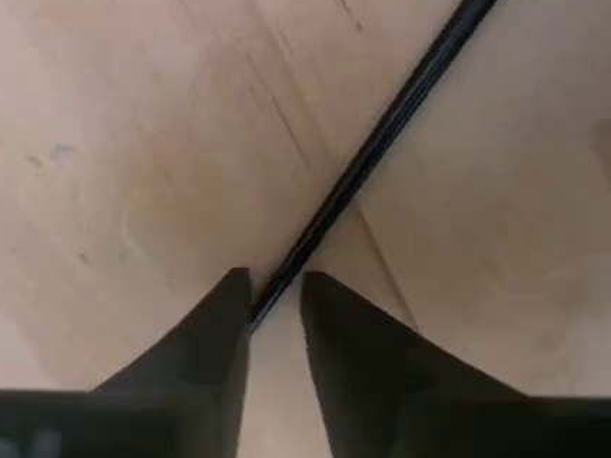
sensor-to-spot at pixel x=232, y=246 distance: 9.7 cm
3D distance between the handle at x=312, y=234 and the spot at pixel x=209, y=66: 3.9 cm
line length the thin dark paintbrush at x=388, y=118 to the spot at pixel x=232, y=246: 4.0 cm
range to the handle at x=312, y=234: 9.7 cm
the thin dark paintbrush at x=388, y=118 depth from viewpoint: 9.0 cm
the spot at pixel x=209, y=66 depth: 8.6 cm
